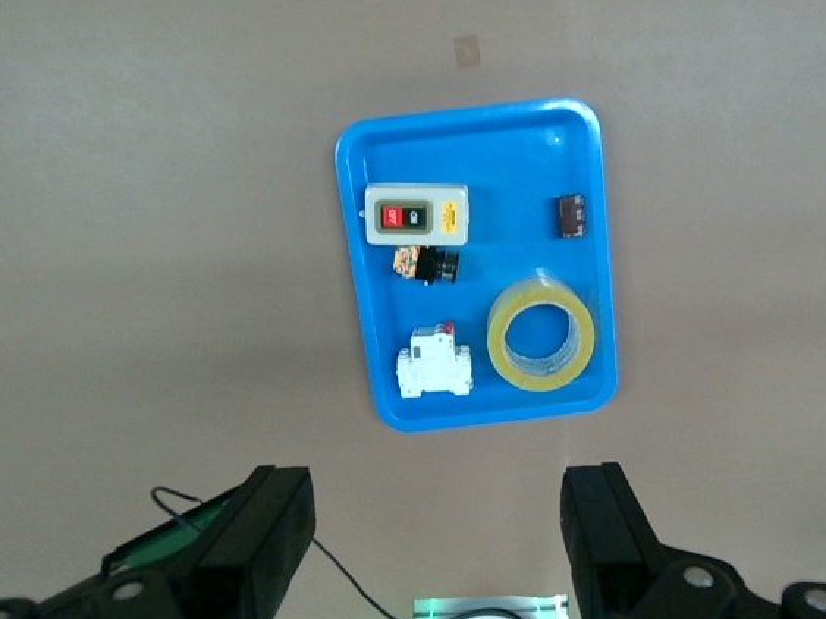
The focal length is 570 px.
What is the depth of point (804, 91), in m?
0.580
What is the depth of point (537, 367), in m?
0.617
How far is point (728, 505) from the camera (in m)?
0.685
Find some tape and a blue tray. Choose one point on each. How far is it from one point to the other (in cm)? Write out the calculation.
Tape: pixel (555, 370), depth ≈ 60.1 cm
Blue tray: pixel (530, 153), depth ≈ 58.9 cm
Gap in the image plane ≈ 22.8 cm
Depth gap = 60.1 − 58.9 = 1.2 cm
Straight-line distance = √(gap in the image plane² + depth gap²) = √(22.8² + 1.2²) = 22.8 cm
